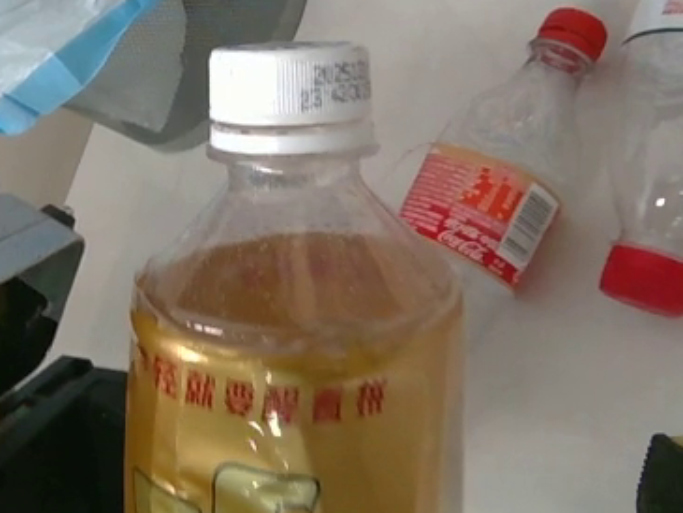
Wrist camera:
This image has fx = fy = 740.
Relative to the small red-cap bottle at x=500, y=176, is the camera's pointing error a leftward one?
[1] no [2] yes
[2] yes
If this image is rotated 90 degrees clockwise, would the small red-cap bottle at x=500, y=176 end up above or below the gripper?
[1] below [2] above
[1] below
